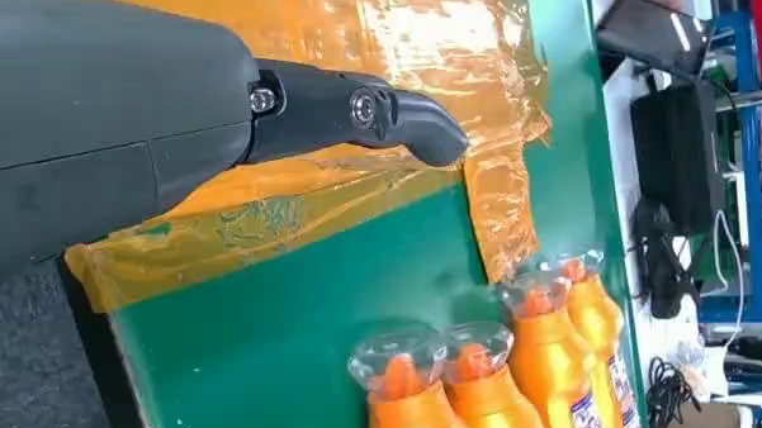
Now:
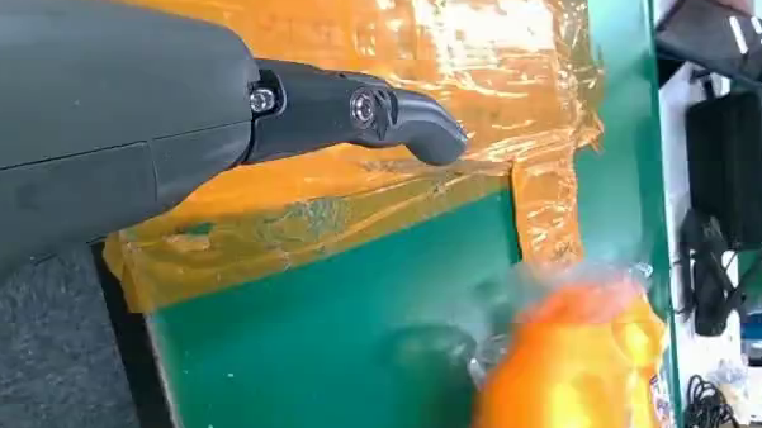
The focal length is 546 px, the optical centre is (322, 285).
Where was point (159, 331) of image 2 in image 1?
[123, 330]
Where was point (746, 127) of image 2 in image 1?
[686, 118]
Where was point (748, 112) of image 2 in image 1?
[688, 104]
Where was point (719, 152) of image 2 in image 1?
[664, 143]
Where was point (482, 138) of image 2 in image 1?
hidden
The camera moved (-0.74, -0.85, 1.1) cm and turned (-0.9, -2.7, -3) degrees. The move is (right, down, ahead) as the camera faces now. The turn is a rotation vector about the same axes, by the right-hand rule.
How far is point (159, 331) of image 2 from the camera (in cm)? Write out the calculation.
Same point in image 1: (123, 330)
Lens distortion: small
With the camera's turn undone = (123, 330) rotated by (0.9, 2.7, 3) degrees = (150, 311)
Parallax in y = 311 - 331 = -20 px
Pixels from centre = 311 - 285 = 26 px
Depth = (focal length · move down - pixels from centre · move ahead) / parallax = (546 · (-0.85) - 26 · 1.1) / (-20) = (-464.1 - 28.6) / (-20) = -492.7 / (-20) = 24.6 cm
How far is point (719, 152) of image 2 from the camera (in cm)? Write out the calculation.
Same point in image 1: (664, 143)
Lens distortion: small
With the camera's turn undone = (664, 143) rotated by (0.9, 2.7, 3) degrees = (710, 149)
Parallax in x = 710 - 719 = -9 px, too small to triangulate
Estimated depth ≈ 83.2 cm
